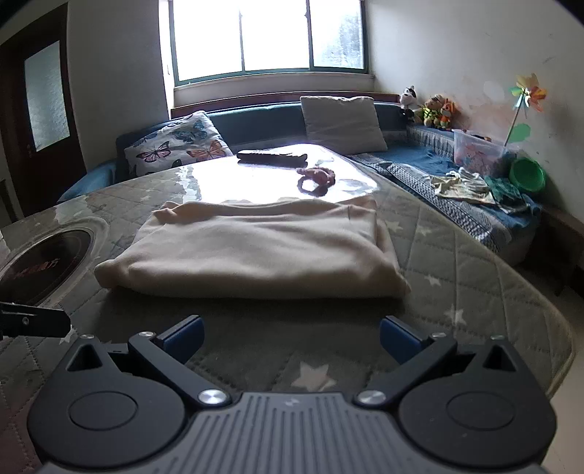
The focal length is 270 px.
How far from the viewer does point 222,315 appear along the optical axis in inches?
8.00

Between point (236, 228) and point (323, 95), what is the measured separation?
2484 millimetres

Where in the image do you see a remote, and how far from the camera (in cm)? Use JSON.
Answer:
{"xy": [272, 158], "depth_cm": 54.3}

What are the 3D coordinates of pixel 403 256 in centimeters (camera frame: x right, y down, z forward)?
(10.9, 0.4, 25.1)

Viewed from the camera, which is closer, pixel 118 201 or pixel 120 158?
pixel 118 201

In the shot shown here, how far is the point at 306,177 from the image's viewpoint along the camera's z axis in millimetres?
451

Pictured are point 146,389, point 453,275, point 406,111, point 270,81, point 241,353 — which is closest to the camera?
point 146,389

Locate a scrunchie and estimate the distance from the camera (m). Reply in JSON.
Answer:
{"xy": [317, 178], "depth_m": 0.410}

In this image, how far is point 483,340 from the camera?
0.158m

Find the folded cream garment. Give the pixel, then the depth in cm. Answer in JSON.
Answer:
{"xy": [256, 248], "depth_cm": 23.1}

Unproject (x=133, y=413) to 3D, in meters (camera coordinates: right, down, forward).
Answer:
(-0.035, 0.036, 0.045)

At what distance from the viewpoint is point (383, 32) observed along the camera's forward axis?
1.943 m

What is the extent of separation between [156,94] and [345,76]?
1.871 m

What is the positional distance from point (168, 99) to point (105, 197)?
1.663 meters

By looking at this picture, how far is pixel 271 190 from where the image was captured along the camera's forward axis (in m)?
0.410

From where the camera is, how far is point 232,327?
19.2 centimetres

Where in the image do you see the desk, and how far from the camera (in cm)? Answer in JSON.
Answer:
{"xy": [456, 263], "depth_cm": 23.5}

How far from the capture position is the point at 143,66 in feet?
4.504

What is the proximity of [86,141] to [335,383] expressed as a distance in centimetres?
226.8

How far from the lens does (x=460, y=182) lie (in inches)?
47.61

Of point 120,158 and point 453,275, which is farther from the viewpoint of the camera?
point 120,158
